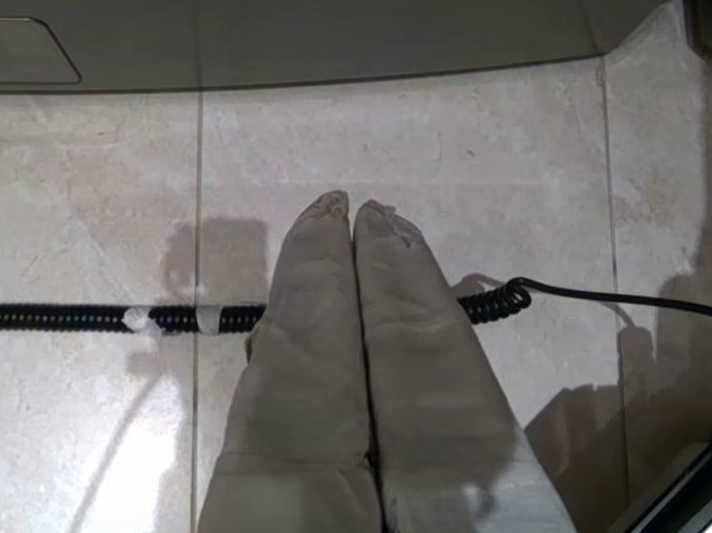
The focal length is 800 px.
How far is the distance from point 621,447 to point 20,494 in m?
0.468

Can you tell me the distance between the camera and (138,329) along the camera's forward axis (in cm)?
60.1

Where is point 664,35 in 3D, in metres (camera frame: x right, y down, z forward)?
(0.255, -0.192, 0.697)

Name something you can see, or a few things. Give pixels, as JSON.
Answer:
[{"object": "coiled cable", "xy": [9, 317]}]

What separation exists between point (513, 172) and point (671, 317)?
0.556ft

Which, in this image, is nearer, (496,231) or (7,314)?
(7,314)

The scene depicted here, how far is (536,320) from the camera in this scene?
0.653m

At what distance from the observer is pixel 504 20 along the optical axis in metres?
0.575

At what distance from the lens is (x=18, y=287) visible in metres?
0.614

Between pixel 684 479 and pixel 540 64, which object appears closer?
pixel 684 479

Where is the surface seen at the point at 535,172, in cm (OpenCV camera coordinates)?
(14.3, -7.6, 67.0)

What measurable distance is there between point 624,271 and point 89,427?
1.448 ft

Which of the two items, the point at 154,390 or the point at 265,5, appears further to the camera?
the point at 154,390

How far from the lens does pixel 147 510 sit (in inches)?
23.69

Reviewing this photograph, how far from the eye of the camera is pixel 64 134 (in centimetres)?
63.6

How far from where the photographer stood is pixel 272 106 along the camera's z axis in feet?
2.156

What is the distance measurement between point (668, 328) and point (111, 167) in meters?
0.464

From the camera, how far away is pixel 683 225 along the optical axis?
675 mm
